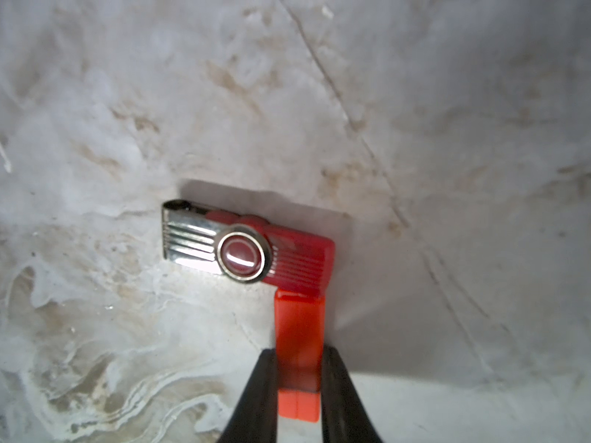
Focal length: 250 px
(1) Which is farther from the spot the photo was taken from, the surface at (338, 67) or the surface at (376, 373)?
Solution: surface at (376, 373)
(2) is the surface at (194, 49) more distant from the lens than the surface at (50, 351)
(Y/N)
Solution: N.
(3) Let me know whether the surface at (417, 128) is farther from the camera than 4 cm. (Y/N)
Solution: Y.
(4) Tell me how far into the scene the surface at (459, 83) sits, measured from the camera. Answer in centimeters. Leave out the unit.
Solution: 6.0
